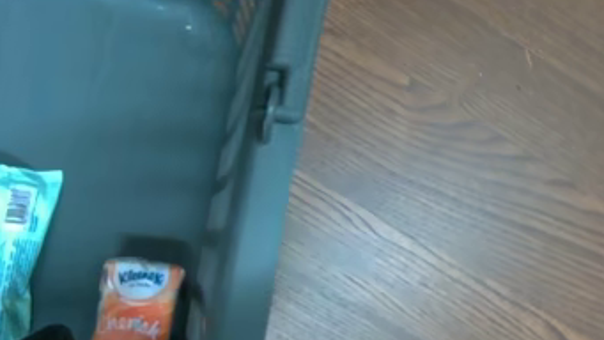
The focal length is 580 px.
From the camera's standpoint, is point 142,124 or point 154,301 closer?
point 154,301

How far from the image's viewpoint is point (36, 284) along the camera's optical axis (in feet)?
1.385

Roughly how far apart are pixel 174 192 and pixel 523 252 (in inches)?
11.83

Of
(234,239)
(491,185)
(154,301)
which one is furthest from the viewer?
(491,185)

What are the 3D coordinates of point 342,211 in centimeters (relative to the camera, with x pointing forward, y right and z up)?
(48.2, 3.5, -3.5)

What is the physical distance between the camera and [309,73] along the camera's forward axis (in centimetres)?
20.5

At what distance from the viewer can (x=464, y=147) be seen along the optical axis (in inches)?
19.71

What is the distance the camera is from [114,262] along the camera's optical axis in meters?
0.404

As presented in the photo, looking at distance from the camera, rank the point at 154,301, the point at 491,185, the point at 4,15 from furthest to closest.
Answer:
the point at 491,185, the point at 4,15, the point at 154,301

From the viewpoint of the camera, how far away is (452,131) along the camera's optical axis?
19.74 inches

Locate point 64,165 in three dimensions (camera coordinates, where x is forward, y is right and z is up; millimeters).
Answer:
(434, -167, 3)

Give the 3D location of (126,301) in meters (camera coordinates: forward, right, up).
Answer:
(0.398, -0.113, -0.087)

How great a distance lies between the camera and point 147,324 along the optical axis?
1.305ft

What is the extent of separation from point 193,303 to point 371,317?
151 mm

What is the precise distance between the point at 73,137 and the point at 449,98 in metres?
0.305

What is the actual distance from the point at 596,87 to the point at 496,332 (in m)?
0.252

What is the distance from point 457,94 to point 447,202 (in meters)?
0.098

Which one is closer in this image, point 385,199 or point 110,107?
point 110,107

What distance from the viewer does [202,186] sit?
0.442 meters

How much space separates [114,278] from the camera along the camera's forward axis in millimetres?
400

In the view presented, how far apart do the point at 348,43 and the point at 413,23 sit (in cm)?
6.5

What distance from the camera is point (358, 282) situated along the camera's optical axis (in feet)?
1.563
